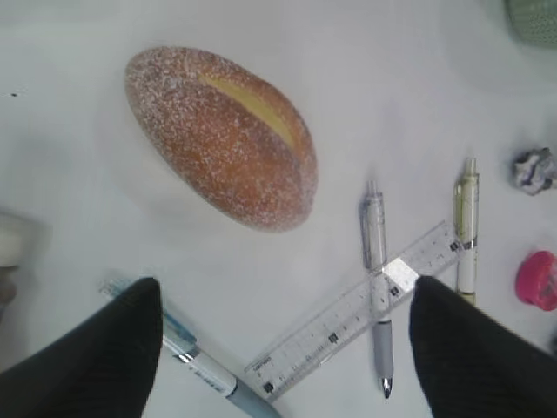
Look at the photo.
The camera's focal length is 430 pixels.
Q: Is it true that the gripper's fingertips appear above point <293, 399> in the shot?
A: Yes.
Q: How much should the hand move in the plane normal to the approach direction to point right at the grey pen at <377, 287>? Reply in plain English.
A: Move the gripper 6.0 cm right and 8.3 cm down.
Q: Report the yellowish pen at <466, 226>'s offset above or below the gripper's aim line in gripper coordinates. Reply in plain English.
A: Move the gripper 5.4 cm down.
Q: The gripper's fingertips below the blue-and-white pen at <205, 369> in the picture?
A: No.
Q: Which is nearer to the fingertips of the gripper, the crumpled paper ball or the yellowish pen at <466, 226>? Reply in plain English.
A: Looks like the yellowish pen.
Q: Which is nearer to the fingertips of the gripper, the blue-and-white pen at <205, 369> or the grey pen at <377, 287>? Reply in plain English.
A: Looks like the blue-and-white pen.
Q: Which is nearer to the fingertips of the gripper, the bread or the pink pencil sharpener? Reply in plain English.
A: Looks like the bread.
